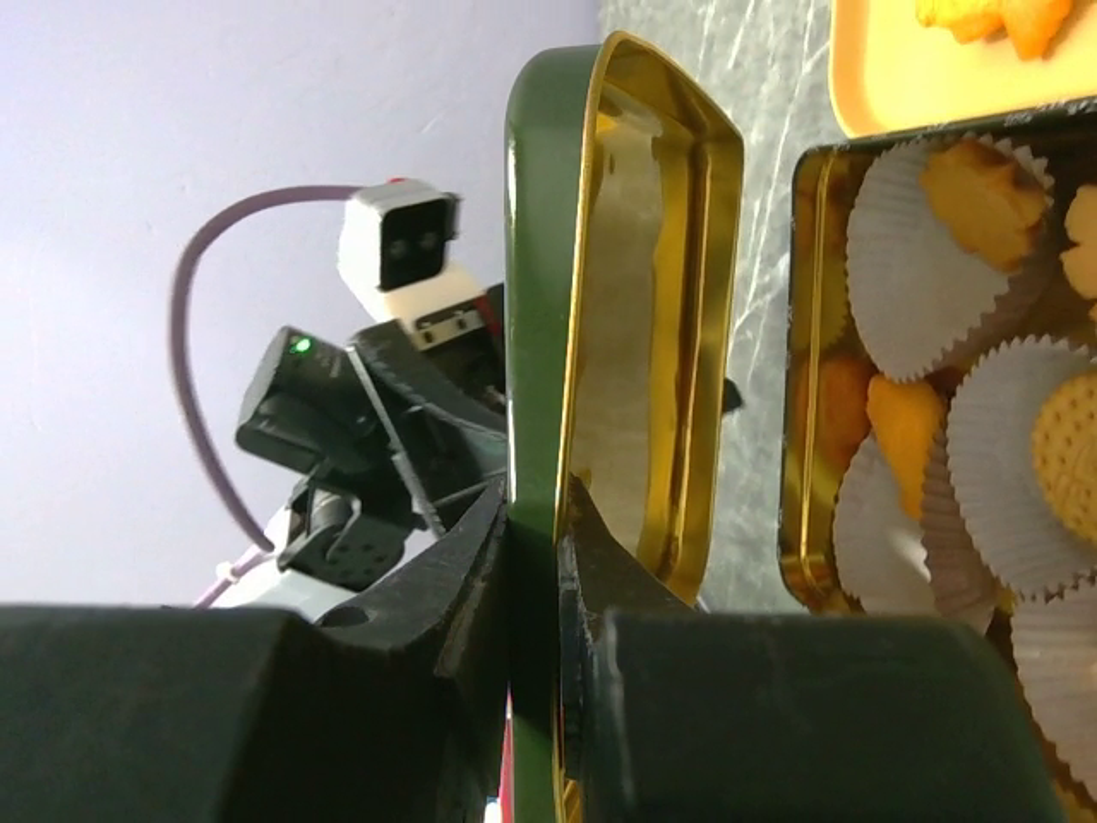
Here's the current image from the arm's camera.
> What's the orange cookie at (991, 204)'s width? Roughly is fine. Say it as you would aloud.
three centimetres
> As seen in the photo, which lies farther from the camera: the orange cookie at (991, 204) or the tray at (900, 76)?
the tray
